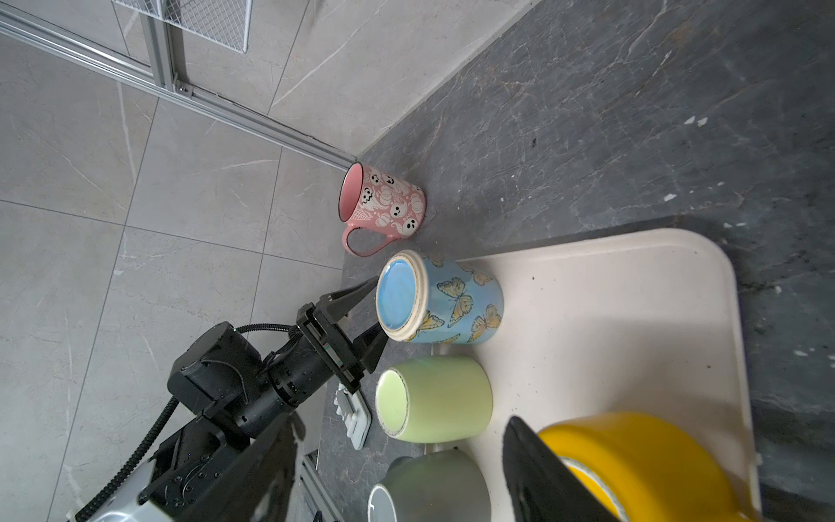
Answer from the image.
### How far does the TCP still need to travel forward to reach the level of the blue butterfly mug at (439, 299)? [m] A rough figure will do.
0.16

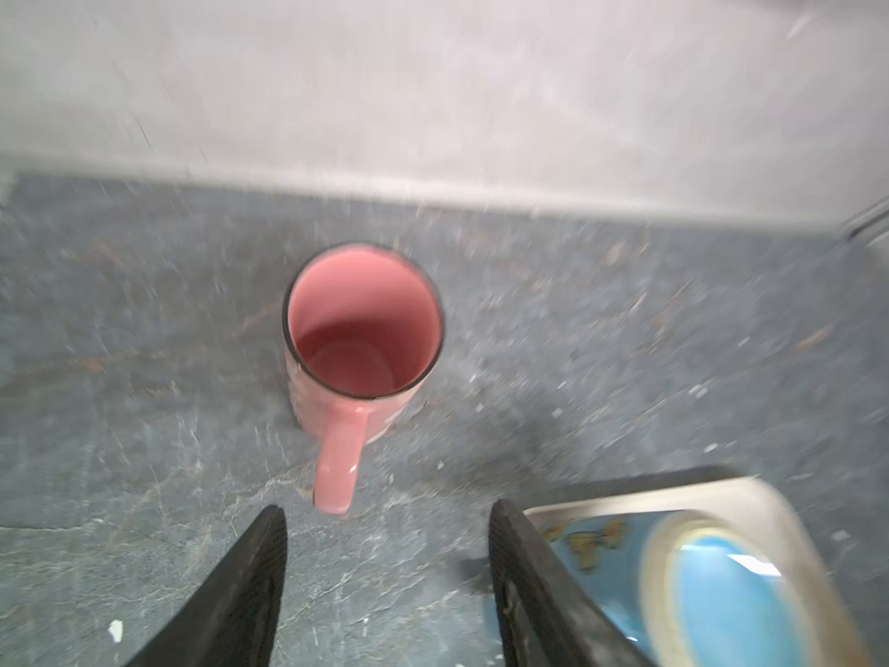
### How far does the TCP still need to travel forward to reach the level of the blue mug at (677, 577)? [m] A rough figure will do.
0.04

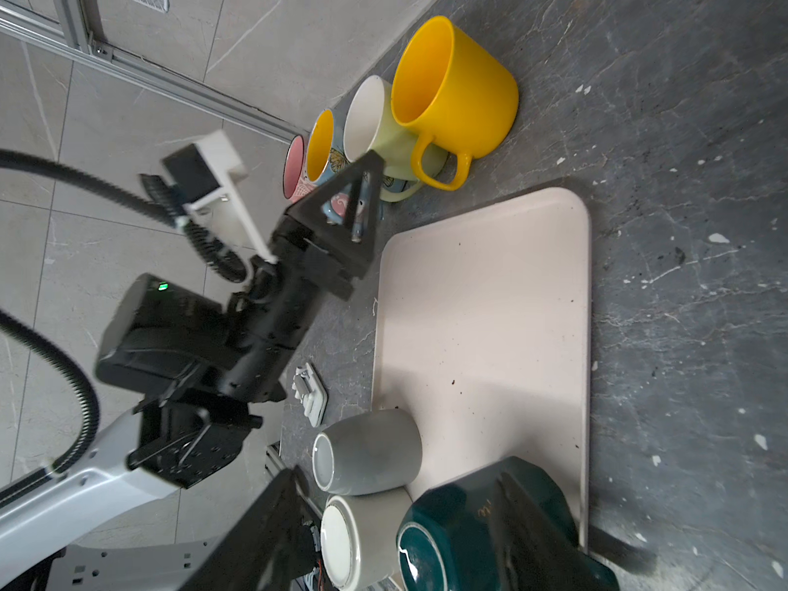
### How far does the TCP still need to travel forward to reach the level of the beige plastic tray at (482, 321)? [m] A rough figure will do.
0.22

